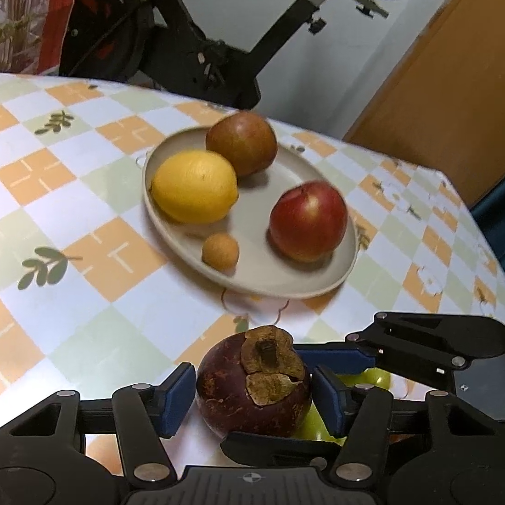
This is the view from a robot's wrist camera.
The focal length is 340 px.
Let me know whether the apple at pixel [309, 220] exceeds 0.05 m in width. Format: JSON
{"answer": true}
Let me know whether the lemon at pixel [194, 185] exceeds 0.1 m in width. Format: JSON
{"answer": false}
Which is more close to camera, the mangosteen at pixel [253, 386] or the plate at pixel [263, 272]? Format: JSON
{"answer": "mangosteen"}
If you stretched a string from the plate at pixel [263, 272] straight to the lemon at pixel [194, 185], how long would it be in meters? Format: JSON
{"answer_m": 0.086}
How far off is the small tan fruit at pixel [219, 254] from whoever took this picture in meters? Format: JSON
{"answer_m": 0.231}
